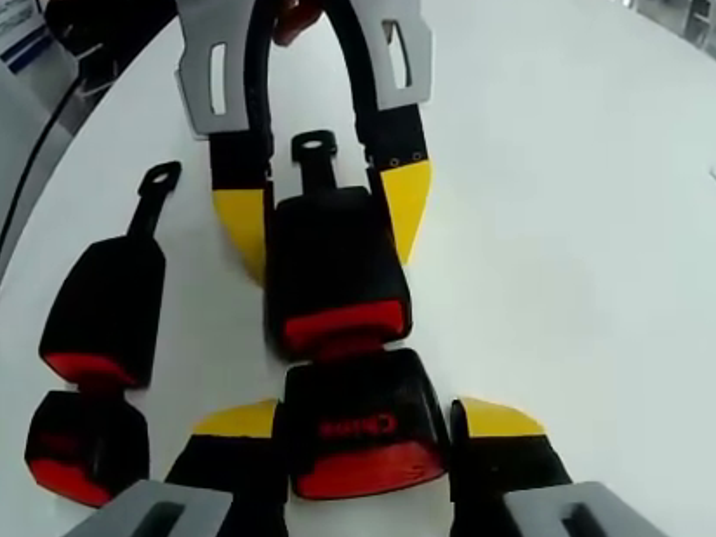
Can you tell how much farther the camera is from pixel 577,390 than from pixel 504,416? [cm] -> 3.1 centimetres.
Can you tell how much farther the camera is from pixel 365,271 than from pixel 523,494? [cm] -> 7.2 centimetres.
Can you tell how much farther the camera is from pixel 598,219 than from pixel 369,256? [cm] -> 4.4 centimetres.
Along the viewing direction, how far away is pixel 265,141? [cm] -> 13.1 centimetres.
